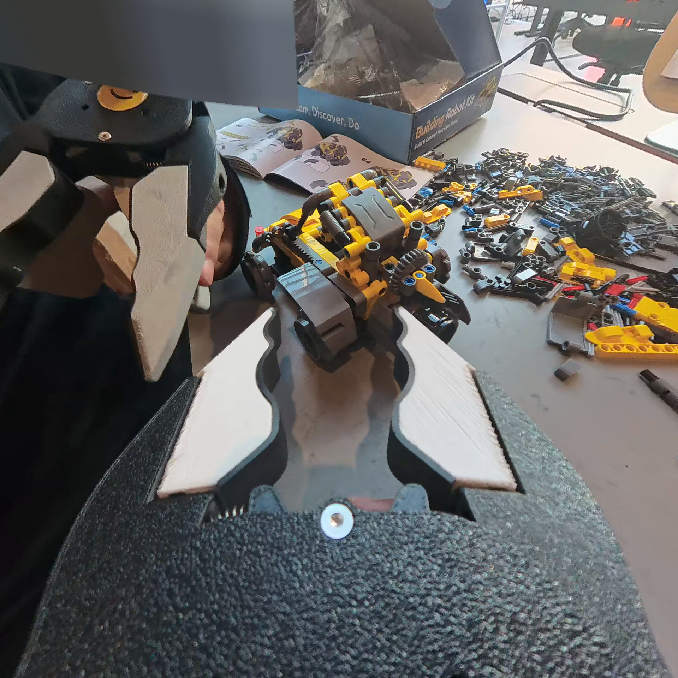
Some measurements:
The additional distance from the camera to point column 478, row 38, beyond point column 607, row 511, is two hundred three millimetres.
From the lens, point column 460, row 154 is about three hundred eighty-seven millimetres away.
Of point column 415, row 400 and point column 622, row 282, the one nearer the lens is point column 415, row 400.
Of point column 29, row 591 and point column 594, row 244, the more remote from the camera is point column 594, row 244.
